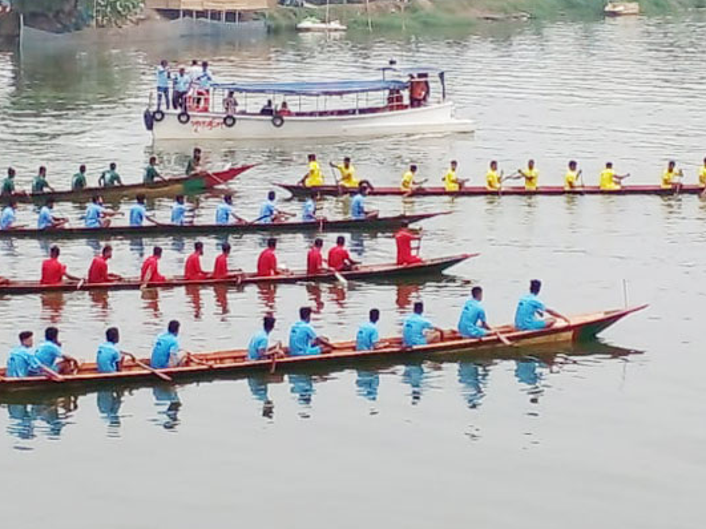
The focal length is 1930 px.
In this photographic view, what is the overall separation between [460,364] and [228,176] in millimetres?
19490

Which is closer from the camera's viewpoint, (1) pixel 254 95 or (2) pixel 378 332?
(2) pixel 378 332

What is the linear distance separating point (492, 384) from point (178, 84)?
32.0 m

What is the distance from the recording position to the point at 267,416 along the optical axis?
3401 cm

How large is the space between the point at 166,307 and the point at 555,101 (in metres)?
39.1

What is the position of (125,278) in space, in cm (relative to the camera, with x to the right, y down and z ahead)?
(-502, 31, 4255)

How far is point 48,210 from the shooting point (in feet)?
157

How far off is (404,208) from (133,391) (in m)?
19.8

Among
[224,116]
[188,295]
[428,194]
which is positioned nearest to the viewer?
[188,295]

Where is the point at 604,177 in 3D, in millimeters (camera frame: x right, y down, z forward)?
(7122, -2471, 55203)

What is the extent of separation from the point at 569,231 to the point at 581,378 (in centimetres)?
1428

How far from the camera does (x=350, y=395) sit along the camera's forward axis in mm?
35349

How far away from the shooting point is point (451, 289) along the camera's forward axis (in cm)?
4382

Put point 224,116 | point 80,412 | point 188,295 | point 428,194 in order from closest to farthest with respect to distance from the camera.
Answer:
1. point 80,412
2. point 188,295
3. point 428,194
4. point 224,116

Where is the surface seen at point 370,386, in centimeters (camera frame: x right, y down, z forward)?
(32, 225, 3586)

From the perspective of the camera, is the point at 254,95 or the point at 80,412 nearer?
the point at 80,412

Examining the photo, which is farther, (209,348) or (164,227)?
(164,227)

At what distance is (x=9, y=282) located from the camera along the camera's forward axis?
136 feet

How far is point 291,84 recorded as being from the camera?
64448mm

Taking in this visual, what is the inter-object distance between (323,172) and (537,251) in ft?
45.4

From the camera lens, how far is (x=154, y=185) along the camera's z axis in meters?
53.8

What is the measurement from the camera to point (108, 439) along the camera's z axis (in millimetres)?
32682

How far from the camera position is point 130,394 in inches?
1372
